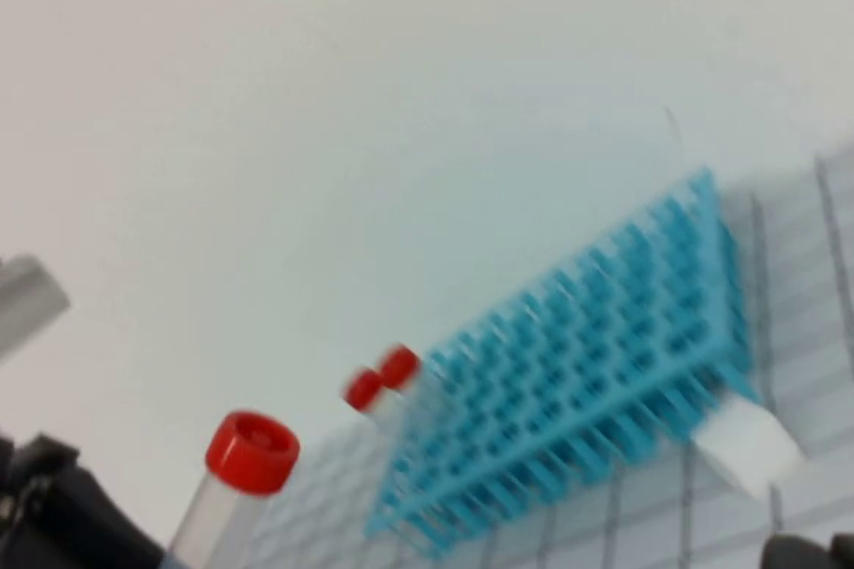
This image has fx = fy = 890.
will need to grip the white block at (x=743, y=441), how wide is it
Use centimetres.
About 4 cm.
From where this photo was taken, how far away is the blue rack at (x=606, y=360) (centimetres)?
I'd say 46 cm.
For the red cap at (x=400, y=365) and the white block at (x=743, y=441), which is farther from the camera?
I think the red cap.
